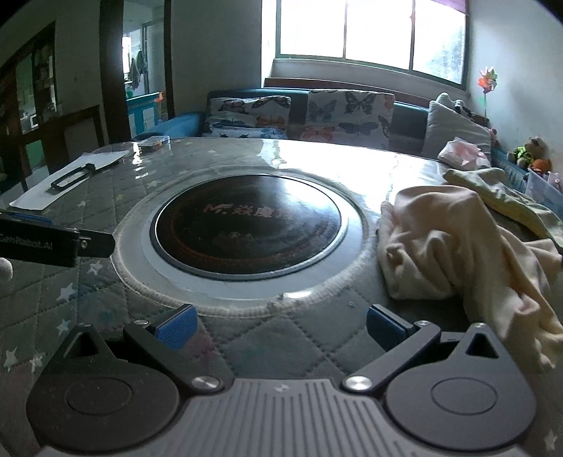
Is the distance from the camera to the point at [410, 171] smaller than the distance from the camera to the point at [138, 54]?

Yes.

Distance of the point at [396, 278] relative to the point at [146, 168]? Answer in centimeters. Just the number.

46.9

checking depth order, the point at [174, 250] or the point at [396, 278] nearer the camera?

point at [396, 278]

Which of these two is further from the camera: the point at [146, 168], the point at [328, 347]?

point at [146, 168]

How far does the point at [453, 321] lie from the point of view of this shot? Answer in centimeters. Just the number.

18.0

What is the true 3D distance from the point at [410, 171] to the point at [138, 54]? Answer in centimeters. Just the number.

427.9

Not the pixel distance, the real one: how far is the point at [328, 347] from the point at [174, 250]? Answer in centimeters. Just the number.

17.8

